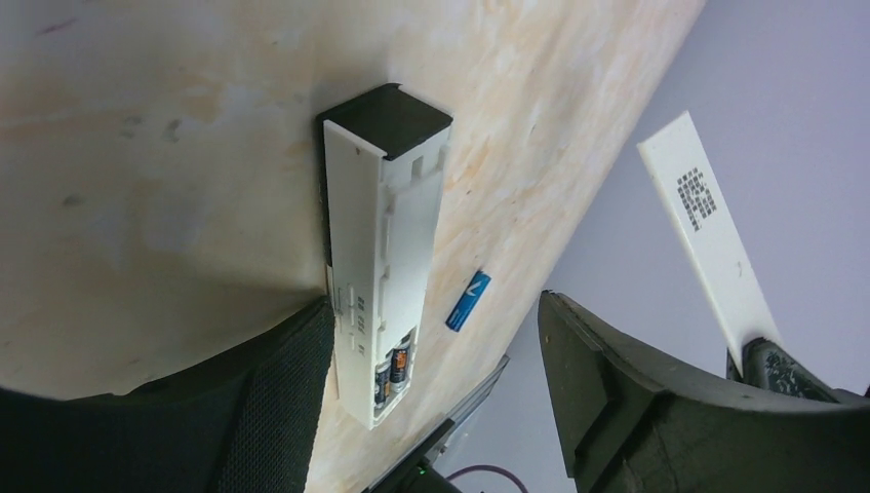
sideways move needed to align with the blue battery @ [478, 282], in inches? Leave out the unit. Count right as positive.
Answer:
0.9
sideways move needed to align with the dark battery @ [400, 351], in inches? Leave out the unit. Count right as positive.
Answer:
-0.6
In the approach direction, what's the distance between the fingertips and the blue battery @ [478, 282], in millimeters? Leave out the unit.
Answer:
89
